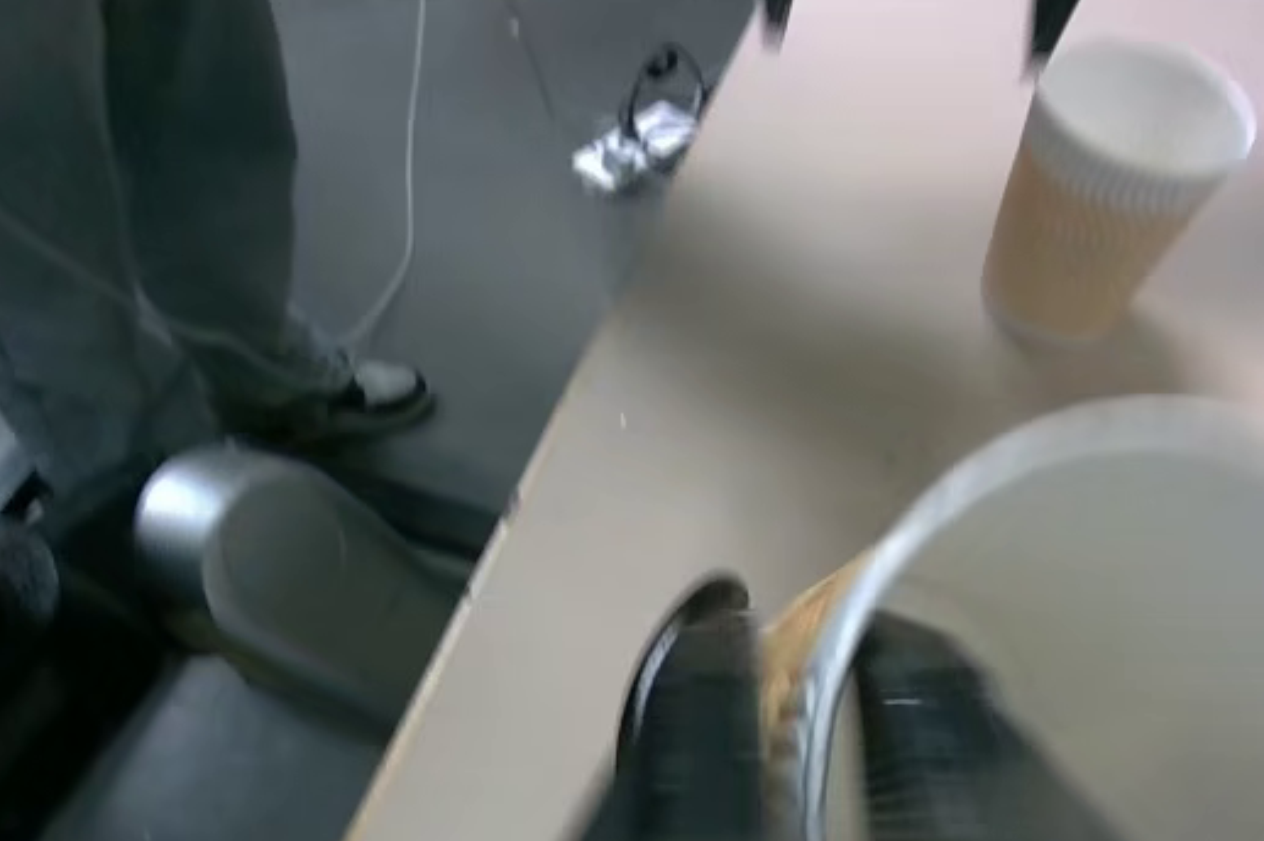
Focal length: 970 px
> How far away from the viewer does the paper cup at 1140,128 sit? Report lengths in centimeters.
I'd estimate 30 cm.
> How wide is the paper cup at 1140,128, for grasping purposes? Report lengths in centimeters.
About 6 cm.
